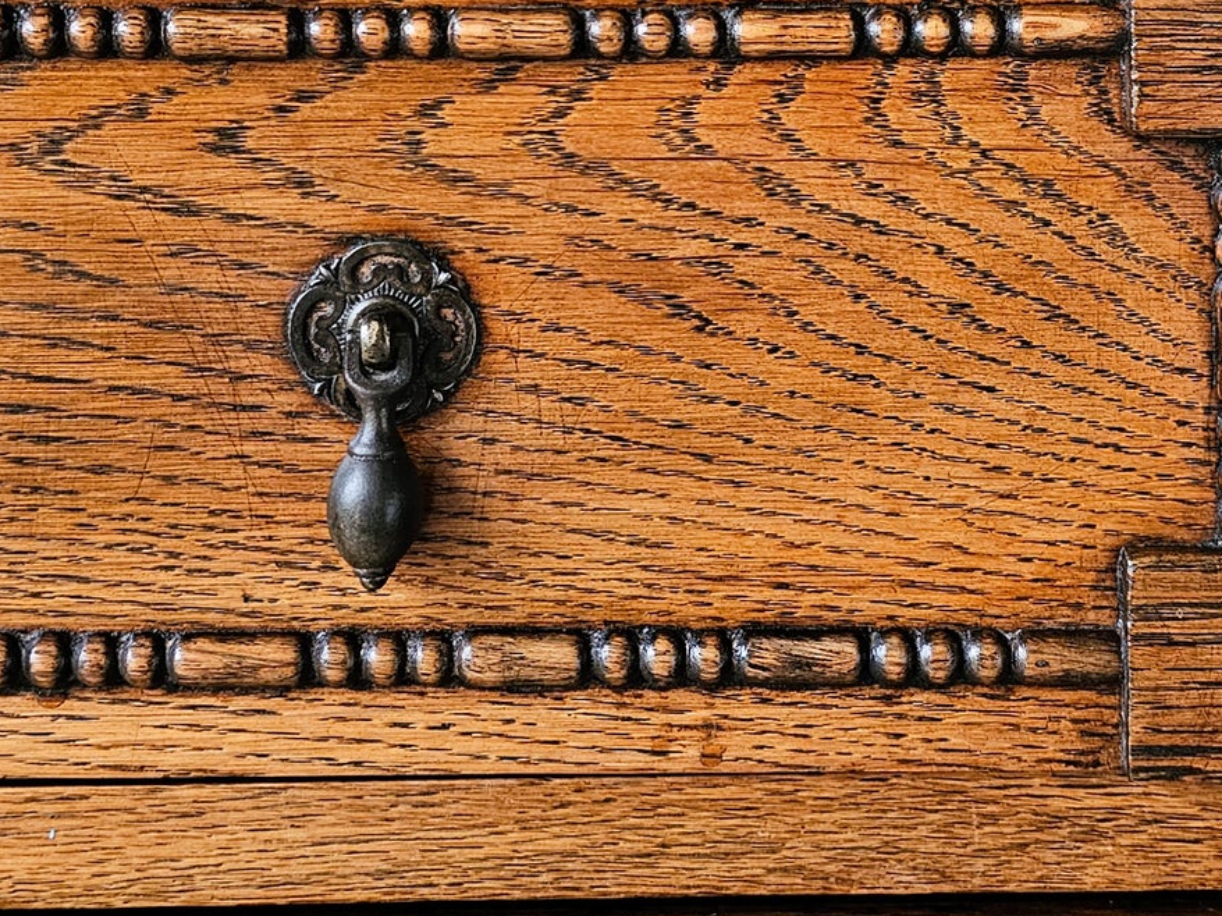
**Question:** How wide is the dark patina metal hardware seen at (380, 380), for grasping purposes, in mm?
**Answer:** 31mm

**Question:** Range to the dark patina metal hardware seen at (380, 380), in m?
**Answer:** 0.563m

